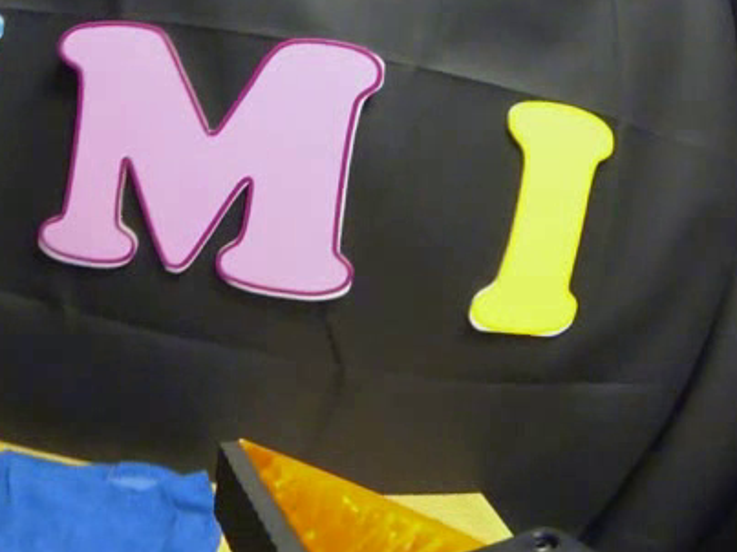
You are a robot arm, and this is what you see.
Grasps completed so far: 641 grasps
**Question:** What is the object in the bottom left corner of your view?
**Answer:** A piece of blue cloth

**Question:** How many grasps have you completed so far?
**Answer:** 641 grasps

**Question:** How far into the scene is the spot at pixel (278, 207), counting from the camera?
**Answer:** 24.6 inches

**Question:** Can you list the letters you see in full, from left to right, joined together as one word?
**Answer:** MI

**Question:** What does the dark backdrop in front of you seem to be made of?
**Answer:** It seems to be made of a black, slightly creased fabric.

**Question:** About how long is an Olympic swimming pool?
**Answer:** An Olympic swimming pool is 50 metres long.

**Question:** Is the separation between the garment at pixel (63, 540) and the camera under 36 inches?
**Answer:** yes

